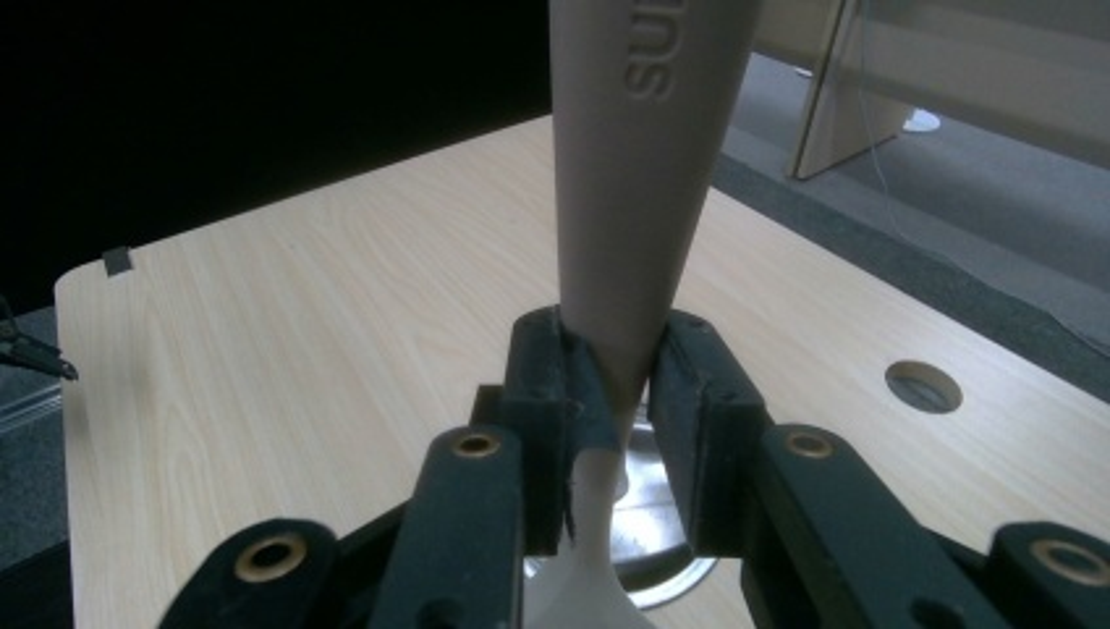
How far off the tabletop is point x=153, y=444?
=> around 0.0 centimeters
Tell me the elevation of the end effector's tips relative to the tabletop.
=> around 24.0 centimeters
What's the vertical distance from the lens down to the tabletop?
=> around 32.1 centimeters
